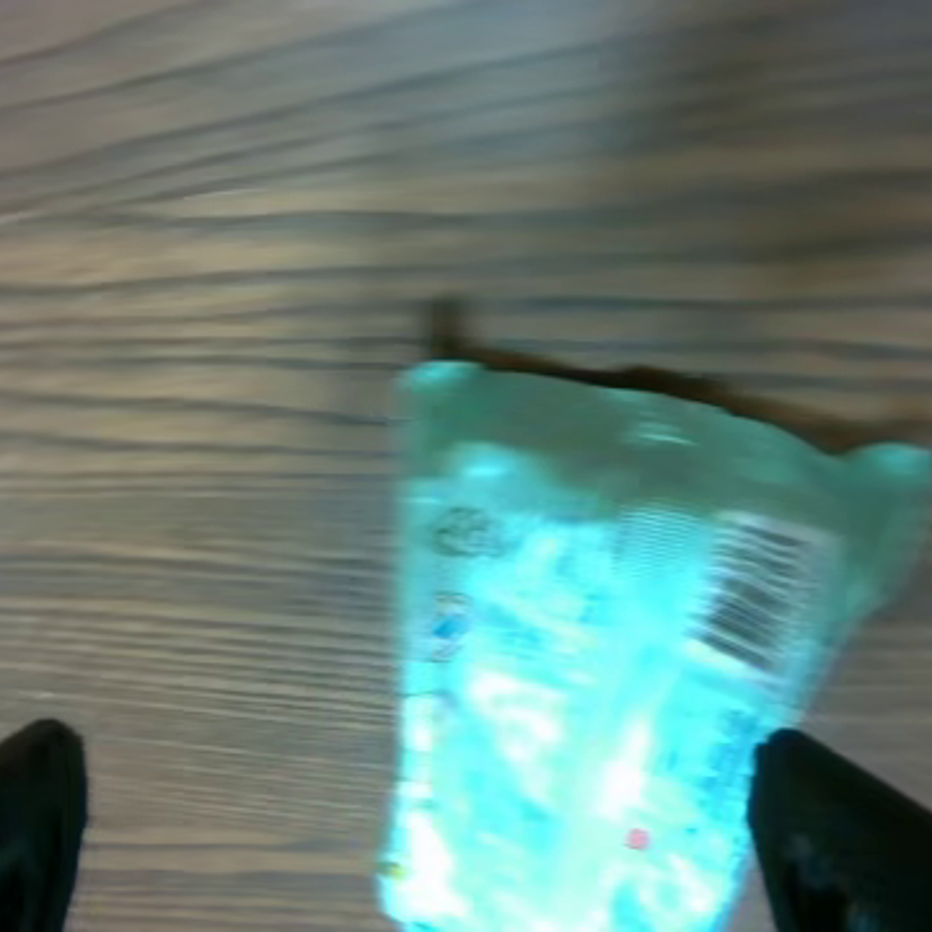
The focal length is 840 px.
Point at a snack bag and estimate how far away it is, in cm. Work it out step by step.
Location: (653, 555)
Opposite edges: (401, 645), (828, 663)
Apparent span = √((828 − 401)² + (663 − 645)²) = 427 px
Real span ≈ 7.0 cm
Depth = focal length × real span ÷ apparent span = 840 × 7.0 ÷ 427 = 13.8 cm
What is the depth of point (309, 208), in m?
0.135
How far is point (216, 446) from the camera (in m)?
0.163
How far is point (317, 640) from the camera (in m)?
0.183
